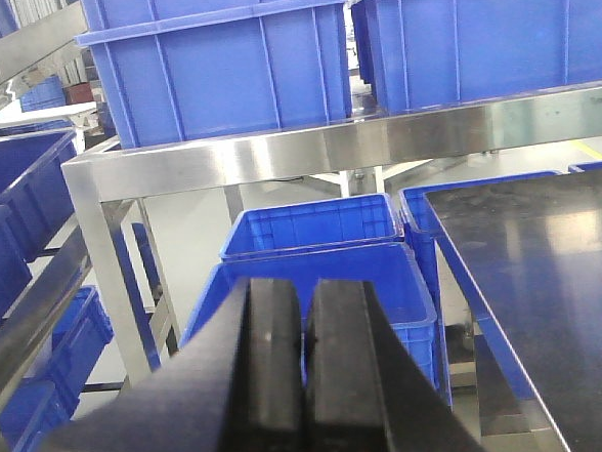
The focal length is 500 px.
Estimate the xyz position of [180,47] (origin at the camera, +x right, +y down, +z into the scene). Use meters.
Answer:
(-0.154, -0.228, 0.633)

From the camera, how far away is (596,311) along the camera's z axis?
37.4 centimetres

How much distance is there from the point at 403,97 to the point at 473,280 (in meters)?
0.311

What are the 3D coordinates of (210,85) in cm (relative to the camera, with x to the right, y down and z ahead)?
(-11.8, -18.4, 65.1)

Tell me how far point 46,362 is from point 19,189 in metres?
0.393

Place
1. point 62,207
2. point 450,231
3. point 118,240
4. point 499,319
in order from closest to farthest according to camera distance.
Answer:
point 499,319 < point 450,231 < point 118,240 < point 62,207

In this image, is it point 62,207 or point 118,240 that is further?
point 62,207

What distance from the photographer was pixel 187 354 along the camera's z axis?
0.089 metres

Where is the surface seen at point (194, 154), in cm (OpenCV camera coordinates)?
(-13.4, -9.0, 62.7)

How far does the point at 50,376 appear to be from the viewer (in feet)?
3.662

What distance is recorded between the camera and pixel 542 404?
30.2 cm

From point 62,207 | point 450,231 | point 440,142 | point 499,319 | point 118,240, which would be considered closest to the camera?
point 499,319

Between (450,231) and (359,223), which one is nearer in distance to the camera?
(450,231)

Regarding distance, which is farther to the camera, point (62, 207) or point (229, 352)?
point (62, 207)

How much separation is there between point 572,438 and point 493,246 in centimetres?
23.1

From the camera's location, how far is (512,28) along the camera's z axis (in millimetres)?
628

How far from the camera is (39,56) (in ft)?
3.306

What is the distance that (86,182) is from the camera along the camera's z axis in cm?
64.3

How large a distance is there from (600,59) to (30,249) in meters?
1.068

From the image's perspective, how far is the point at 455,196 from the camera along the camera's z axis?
617mm

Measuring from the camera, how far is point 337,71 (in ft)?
2.093

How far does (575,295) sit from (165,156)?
467 millimetres

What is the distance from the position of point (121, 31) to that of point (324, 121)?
0.907 feet
